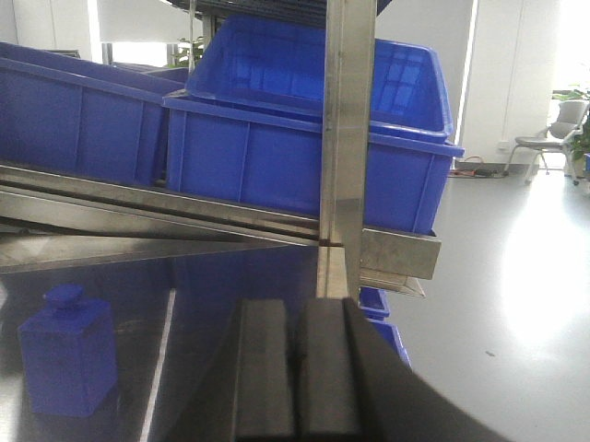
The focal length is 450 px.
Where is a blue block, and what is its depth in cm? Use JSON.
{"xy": [68, 340], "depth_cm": 30.4}
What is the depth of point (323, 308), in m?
0.108
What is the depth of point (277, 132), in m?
0.708
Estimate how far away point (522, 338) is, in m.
1.734
